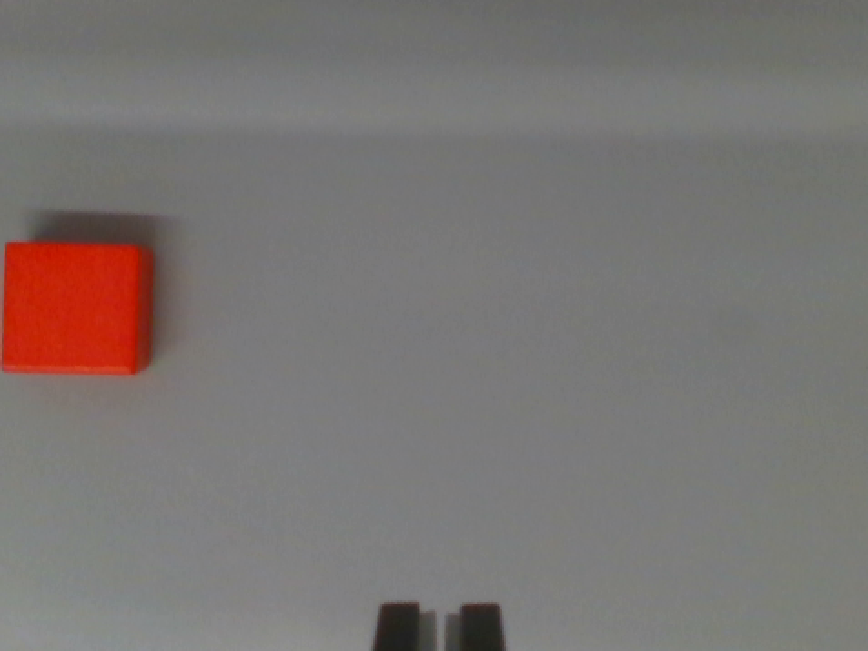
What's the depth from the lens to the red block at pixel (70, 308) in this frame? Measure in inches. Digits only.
15.0
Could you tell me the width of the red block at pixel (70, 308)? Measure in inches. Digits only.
1.9
